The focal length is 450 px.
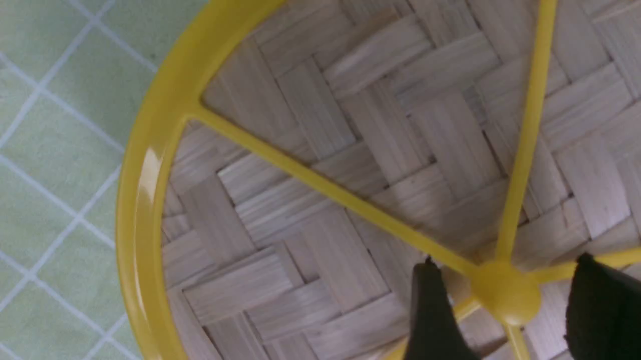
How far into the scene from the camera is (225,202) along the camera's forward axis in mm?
139

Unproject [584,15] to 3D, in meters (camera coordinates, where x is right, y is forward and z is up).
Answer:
(0.072, 0.129, 0.049)

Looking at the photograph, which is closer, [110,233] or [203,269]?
[203,269]

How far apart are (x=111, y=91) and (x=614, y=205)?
20.1 centimetres

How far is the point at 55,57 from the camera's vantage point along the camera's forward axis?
20.4 centimetres

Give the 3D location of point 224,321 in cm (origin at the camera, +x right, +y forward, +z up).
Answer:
(-3.4, 14.5, -4.2)

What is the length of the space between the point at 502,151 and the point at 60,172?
19.4 cm

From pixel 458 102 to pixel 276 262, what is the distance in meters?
0.072

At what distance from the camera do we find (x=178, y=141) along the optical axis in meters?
0.138

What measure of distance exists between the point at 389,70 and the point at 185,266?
87mm

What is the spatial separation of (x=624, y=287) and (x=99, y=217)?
8.33 inches

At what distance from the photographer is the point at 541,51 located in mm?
130

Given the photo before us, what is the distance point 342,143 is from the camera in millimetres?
135

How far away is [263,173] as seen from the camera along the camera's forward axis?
13.7cm

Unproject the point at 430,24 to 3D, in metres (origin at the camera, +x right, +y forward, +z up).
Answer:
(0.029, 0.130, 0.047)

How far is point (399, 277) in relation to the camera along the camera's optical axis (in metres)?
0.139

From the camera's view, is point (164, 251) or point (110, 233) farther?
point (110, 233)

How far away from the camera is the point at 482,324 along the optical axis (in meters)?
0.140

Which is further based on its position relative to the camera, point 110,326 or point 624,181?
point 110,326

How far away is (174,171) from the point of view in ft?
0.460
